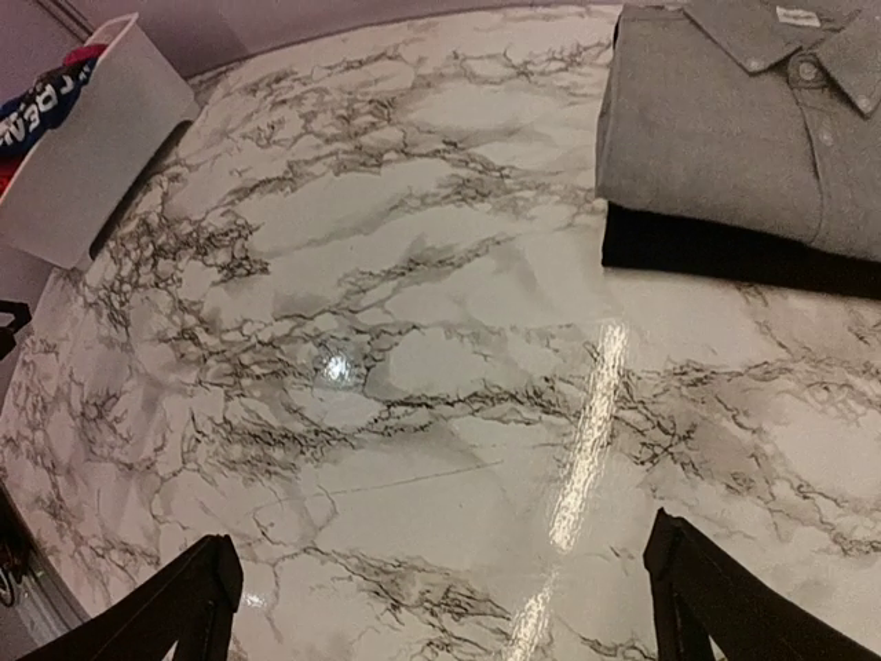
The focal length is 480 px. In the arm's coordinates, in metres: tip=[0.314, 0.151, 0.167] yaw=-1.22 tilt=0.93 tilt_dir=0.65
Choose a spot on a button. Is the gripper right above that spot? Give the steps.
Button: pixel (808, 72)
Going straight down, the gripper lands at: (543, 537)
Error right in the picture ≈ 0.217 m
Error up in the picture ≈ 0.233 m
Picture right, in the arm's axes = (cos(yaw), sin(yaw)) = (cos(-1.22), sin(-1.22)) = (0.344, -0.939)
Picture up, in the arm's axes = (-sin(yaw), cos(yaw)) = (0.939, 0.344)
Move = error right * picture right + error up * picture up = 0.217 * (0.344, -0.939) + 0.233 * (0.939, 0.344) = (0.293, -0.124) m
New position = tip + move = (0.314, 0.151) + (0.293, -0.124) = (0.607, 0.027) m
Length of the move = sqrt(0.293^2 + (-0.124)^2) = 0.318 m
Lined up (within 0.02 m)? 0.318 >= 0.02, so no
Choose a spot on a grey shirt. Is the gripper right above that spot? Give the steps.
Grey shirt: pixel (741, 117)
Going straight down, the gripper lands at: (543, 537)
Error right in the picture ≈ 0.151 m
Error up in the picture ≈ 0.201 m
Picture right, in the arm's axes = (cos(yaw), sin(yaw)) = (cos(-1.22), sin(-1.22)) = (0.344, -0.939)
Picture up, in the arm's axes = (-sin(yaw), cos(yaw)) = (0.939, 0.344)
Move = error right * picture right + error up * picture up = 0.151 * (0.344, -0.939) + 0.201 * (0.939, 0.344) = (0.241, -0.073) m
New position = tip + move = (0.314, 0.151) + (0.241, -0.073) = (0.555, 0.078) m
Length of the move = sqrt(0.241^2 + (-0.073)^2) = 0.252 m
Lined up (within 0.02 m)? 0.252 >= 0.02, so no
